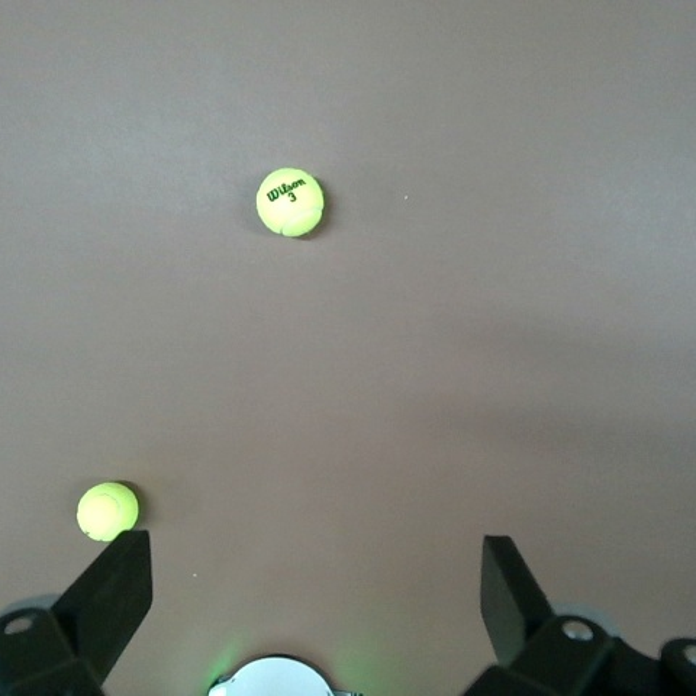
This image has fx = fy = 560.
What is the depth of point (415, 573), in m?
0.701
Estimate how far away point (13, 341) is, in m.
0.661
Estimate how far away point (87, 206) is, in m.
0.625
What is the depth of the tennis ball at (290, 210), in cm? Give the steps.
True span ≈ 6.6 cm
Endpoints: (290, 168), (290, 235)
Span in the image = 235 - 168 = 67 px
Depth = focal length × true span / span in the image = 560 × 6.6 / 67 = 55.2 cm
